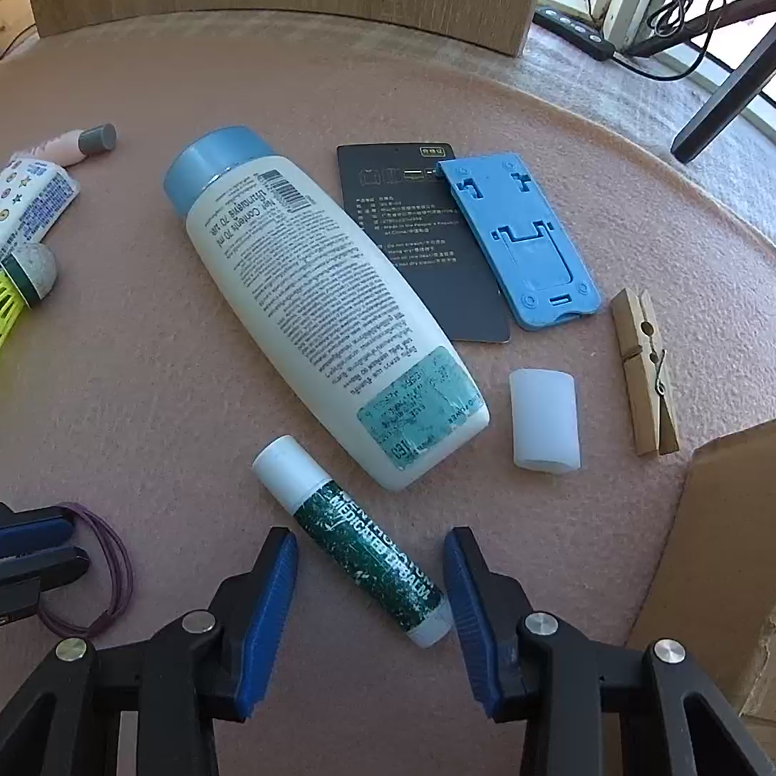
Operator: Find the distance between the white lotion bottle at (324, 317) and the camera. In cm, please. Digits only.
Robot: 11.4
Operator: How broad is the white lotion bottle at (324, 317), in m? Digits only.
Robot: 0.046
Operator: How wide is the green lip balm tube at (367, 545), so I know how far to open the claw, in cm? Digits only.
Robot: 1.5
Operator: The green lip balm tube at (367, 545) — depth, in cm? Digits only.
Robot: 11.2
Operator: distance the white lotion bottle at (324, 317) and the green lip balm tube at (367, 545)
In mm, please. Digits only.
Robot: 61
